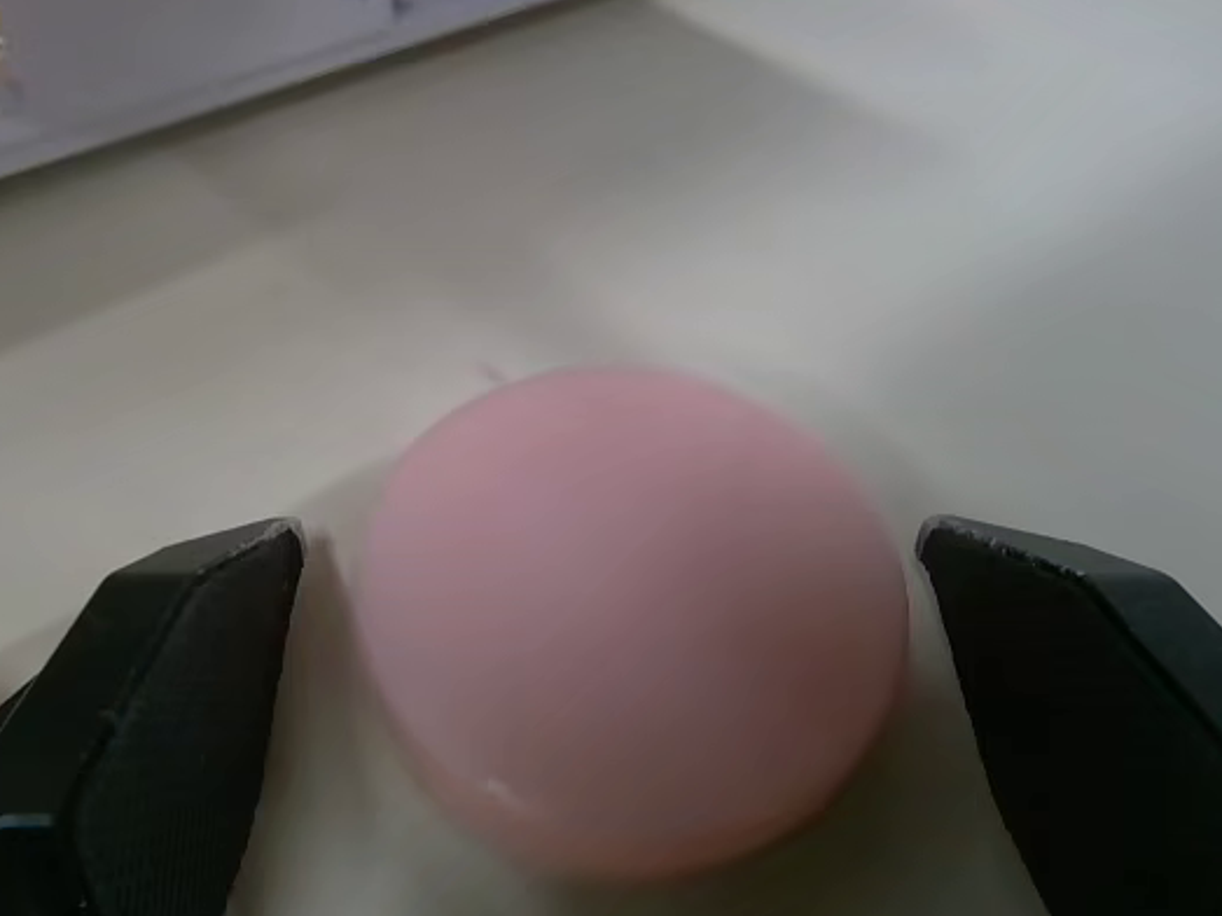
Prompt: Quick check: width of the makeup sponge? Tell me briefly.
Response: About 4.8 centimetres, judging by the image.

